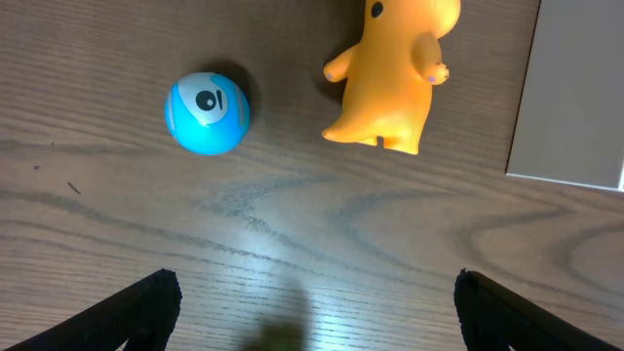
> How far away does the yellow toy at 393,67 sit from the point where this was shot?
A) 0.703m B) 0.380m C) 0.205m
C)
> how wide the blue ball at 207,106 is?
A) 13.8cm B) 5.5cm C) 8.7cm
B)
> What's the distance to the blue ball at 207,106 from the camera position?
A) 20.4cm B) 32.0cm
A)
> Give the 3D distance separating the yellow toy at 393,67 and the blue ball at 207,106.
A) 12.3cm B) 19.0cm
A)
